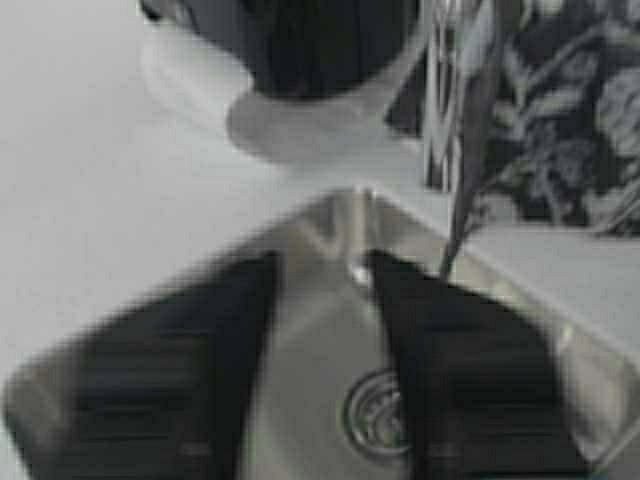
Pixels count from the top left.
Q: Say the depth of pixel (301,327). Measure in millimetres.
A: The camera is 646 mm from pixel (301,327).
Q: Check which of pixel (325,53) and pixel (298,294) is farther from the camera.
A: Pixel (298,294) is more distant.
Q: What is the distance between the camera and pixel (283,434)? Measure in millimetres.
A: Estimated at 586 mm.
